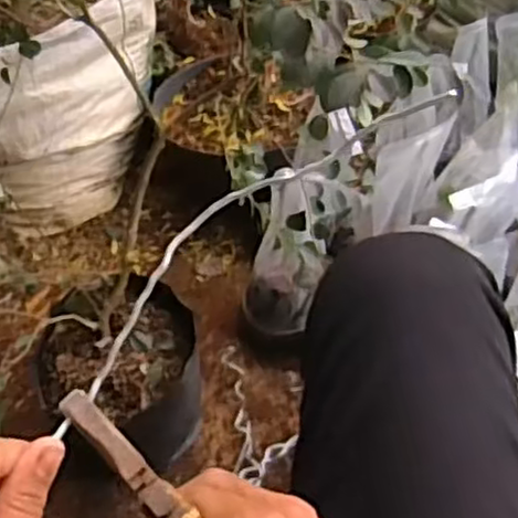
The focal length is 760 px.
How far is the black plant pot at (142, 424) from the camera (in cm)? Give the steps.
Opposite edges: (102, 287), (102, 479)
True size ~ 20.0 cm
Size in pixels = 479 - 287 = 192 px
Depth = focal length * true size / size in pixels = 760 * 20.0 / 192 = 79.2 cm
